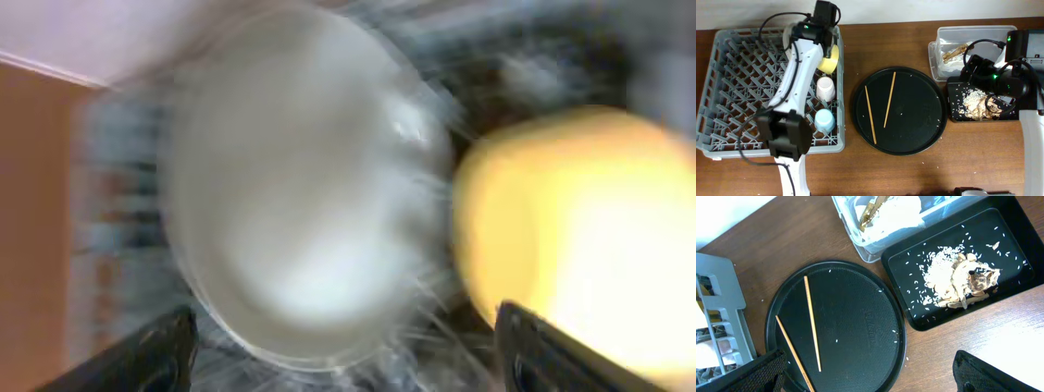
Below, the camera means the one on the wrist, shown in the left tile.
| the yellow bowl at pixel (589, 228) offset from fingertips | Right by 3.3 inches, up by 0.4 inches and forward by 1.3 inches. |
| distance camera to the white plate at pixel (304, 207) | 10.4 inches. |
| the white plate at pixel (304, 207) L/R | Left. |
